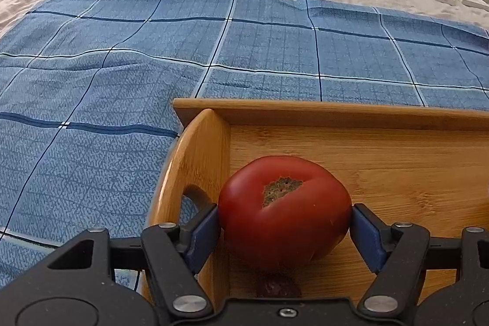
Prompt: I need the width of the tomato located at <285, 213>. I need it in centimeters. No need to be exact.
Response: 6 cm

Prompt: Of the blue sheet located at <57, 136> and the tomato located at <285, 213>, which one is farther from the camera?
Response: The blue sheet

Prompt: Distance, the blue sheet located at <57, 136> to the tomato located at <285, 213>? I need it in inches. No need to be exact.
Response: 8 in

